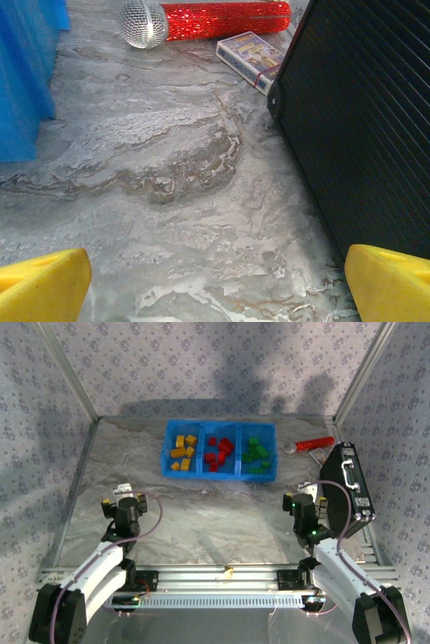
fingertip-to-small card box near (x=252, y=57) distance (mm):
267
